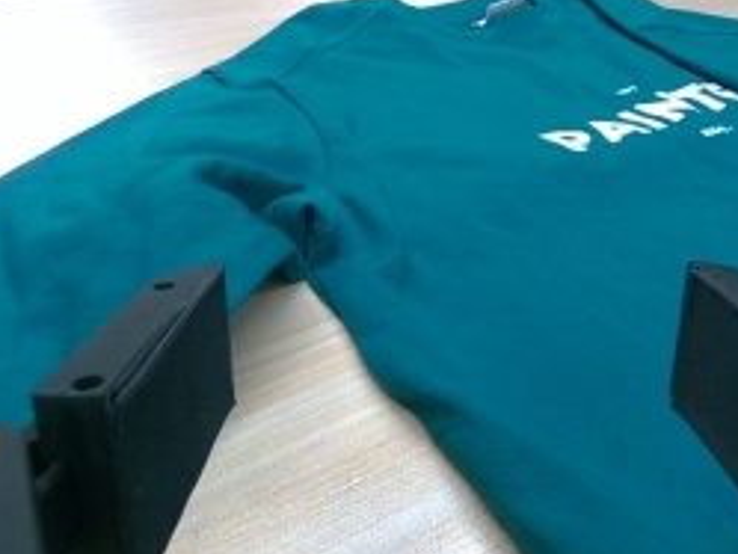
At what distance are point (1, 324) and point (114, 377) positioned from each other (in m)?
0.126

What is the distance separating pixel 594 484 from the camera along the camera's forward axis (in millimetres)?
138

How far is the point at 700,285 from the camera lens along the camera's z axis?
0.297 feet

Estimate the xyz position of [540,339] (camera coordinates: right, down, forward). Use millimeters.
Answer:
(46, 17, 171)

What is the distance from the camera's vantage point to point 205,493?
14.0 cm

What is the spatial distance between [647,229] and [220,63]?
212 millimetres

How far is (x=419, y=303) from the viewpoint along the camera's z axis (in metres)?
0.181

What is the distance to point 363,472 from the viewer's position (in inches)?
5.65

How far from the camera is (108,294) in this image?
0.536 feet

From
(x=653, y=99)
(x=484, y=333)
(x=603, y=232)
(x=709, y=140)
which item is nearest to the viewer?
(x=484, y=333)

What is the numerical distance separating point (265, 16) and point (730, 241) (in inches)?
11.73

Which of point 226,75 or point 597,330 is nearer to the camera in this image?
point 597,330

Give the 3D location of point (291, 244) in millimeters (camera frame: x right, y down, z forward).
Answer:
(-20, -9, 173)

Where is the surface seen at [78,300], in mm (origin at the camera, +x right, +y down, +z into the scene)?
(-73, 6, 167)

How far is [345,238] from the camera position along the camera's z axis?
0.200 m

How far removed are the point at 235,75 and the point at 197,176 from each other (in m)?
0.128

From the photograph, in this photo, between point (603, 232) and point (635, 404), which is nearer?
point (635, 404)

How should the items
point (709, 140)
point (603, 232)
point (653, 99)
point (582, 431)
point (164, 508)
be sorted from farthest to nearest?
point (653, 99)
point (709, 140)
point (603, 232)
point (582, 431)
point (164, 508)

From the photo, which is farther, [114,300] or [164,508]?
[114,300]

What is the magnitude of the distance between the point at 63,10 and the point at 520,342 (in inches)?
14.31

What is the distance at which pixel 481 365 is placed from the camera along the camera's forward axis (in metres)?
0.164

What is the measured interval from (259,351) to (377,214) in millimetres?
65

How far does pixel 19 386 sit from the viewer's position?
15.7 cm
